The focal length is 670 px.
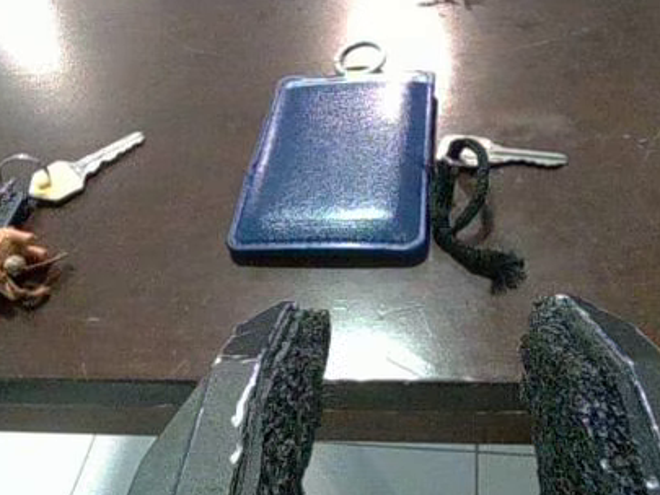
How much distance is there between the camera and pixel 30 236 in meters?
0.243

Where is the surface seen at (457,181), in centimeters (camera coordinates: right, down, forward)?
(4.9, -2.5, 24.9)

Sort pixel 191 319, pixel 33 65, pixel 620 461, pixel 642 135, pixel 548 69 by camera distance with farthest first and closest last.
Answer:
pixel 33 65 → pixel 548 69 → pixel 642 135 → pixel 191 319 → pixel 620 461

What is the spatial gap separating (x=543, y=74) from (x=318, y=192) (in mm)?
120

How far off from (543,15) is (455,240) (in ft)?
0.506

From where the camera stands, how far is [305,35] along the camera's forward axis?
0.334m

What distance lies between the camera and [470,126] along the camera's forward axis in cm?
26.9

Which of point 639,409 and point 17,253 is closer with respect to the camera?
point 639,409

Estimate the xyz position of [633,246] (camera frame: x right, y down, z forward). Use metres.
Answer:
(0.101, 0.000, 0.215)

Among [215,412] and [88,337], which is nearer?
[215,412]

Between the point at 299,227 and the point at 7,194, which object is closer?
the point at 299,227

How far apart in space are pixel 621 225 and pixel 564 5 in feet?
0.487

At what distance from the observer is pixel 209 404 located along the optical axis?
81 mm

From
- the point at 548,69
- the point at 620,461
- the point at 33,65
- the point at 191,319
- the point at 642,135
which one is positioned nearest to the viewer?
the point at 620,461

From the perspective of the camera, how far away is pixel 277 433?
0.267ft

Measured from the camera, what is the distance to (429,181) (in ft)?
0.791

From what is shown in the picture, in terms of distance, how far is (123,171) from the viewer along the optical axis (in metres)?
0.281

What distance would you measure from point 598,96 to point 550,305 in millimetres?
190

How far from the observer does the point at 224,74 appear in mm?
320

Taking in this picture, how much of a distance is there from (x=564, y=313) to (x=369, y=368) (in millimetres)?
104

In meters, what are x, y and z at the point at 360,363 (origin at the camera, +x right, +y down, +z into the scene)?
(0.010, 0.036, 0.202)

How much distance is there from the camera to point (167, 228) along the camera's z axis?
0.253m

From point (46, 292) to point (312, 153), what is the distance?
109 mm
